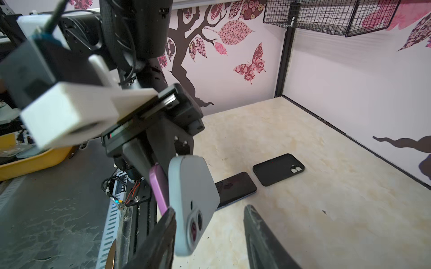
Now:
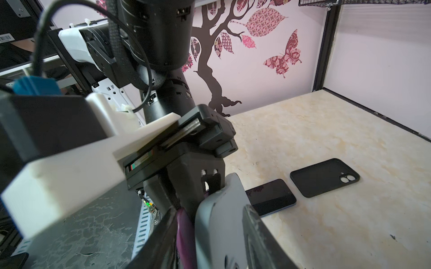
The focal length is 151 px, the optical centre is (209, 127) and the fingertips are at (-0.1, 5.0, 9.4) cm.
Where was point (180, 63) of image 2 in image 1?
[158, 53]
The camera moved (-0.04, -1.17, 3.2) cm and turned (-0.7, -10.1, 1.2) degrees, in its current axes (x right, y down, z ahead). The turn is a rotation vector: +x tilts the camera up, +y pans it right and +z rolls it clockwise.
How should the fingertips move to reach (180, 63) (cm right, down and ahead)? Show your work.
Match in image 1: (158, 53)
Lens distortion: small
Without the rotation = (158, 53) rotated by (0.7, 10.1, -1.2) degrees = (185, 55)
Disparity in y = 55 - 63 = -8 px, too small to triangulate
Estimated depth: about 14.1 cm
Right of the camera: about -2.7 cm
Down from the camera: about -5.6 cm
From the fingertips = (right, down, depth) - fingertips = (-2.7, -5.6, 14.1) - (-0.1, 5.0, 9.4) = (-2.6, -10.6, 4.7) cm
Between the fingers? no
